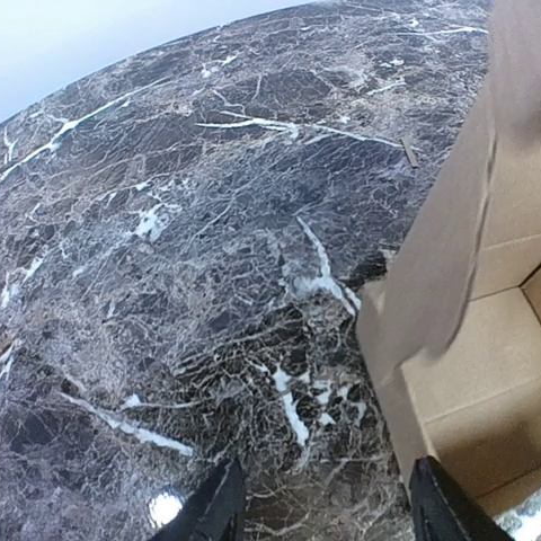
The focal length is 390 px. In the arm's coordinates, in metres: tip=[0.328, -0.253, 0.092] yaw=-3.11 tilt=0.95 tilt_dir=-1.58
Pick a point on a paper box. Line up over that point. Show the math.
Paper box: at (513, 384)
Where the gripper would land: (322, 477)
Error right in the image: about 0.098 m
Error up in the image: about 0.039 m
Image right, in the arm's axes = (cos(yaw), sin(yaw)) = (cos(-3.11), sin(-3.11)) = (-1.000, -0.032)
Image up, in the arm's axes = (-sin(yaw), cos(yaw)) = (0.032, -1.000)
Move = error right * image right + error up * image up = 0.098 * (-1.000, -0.032) + 0.039 * (0.032, -1.000) = (-0.097, -0.042) m
Target = tip + move = (0.328, -0.253) + (-0.097, -0.042) = (0.231, -0.295) m
Distance to move = sqrt((-0.097)^2 + (-0.042)^2) = 0.106 m
Lined up to begin with (within 0.02 m)? 0.106 >= 0.02, so no
